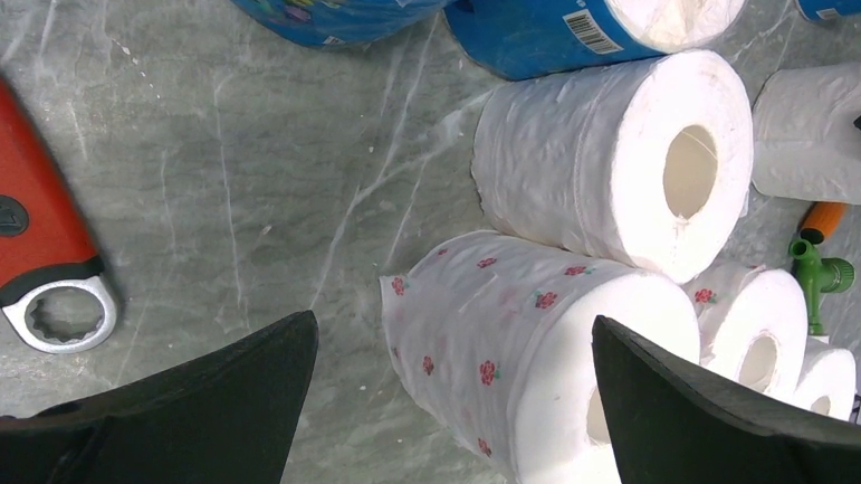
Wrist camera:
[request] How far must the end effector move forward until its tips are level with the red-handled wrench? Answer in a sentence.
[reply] Looking down the gripper's axis, the fingertips are behind the red-handled wrench by 2.7 centimetres.
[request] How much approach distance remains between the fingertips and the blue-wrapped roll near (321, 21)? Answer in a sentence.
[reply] For the fingertips to be even with the blue-wrapped roll near (321, 21), the arm must advance 9.9 centimetres.
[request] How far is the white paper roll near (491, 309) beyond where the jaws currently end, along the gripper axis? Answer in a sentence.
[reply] Moving straight along its axis, the tool tip reaches the level of the white paper roll near (491, 309) after 3.0 centimetres.
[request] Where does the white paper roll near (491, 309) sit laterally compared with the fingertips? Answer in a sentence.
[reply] The sideways correction needed to align the end effector with the white paper roll near (491, 309) is 1.4 centimetres right.
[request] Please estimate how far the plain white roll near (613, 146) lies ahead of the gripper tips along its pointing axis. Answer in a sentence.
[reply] Along where the gripper points, the separation between its tips and the plain white roll near (613, 146) is 7.4 centimetres.
